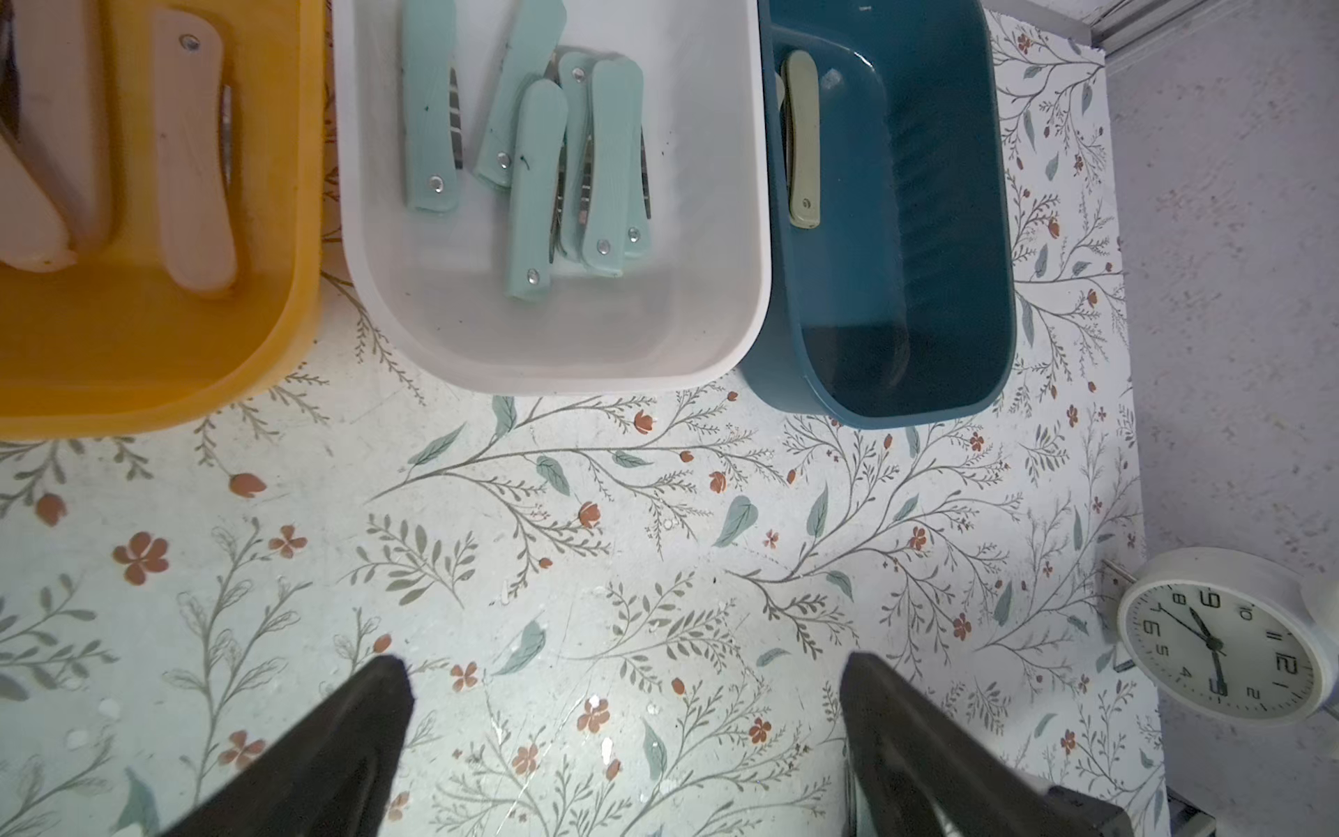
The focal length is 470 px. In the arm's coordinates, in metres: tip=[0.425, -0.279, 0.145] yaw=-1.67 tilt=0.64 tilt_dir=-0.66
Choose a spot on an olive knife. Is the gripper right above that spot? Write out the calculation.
Olive knife: pixel (803, 137)
Going straight down, the gripper lands at: (530, 547)
Error right in the image ≈ 0.157 m
Error up in the image ≈ 0.217 m
Image right, in the arm's axes = (cos(yaw), sin(yaw)) = (cos(-1.67), sin(-1.67)) = (-0.099, -0.995)
Image up, in the arm's axes = (-sin(yaw), cos(yaw)) = (0.995, -0.099)
Move = error right × image right + error up × image up = 0.157 × (-0.099, -0.995) + 0.217 × (0.995, -0.099) = (0.200, -0.178) m
New position = tip + move = (0.425, -0.279) + (0.200, -0.178) = (0.625, -0.457) m
Length of the move = √(0.200² + (-0.178)²) = 0.268 m
Lined up (within 0.02 m)? 0.268 ≥ 0.02, so no
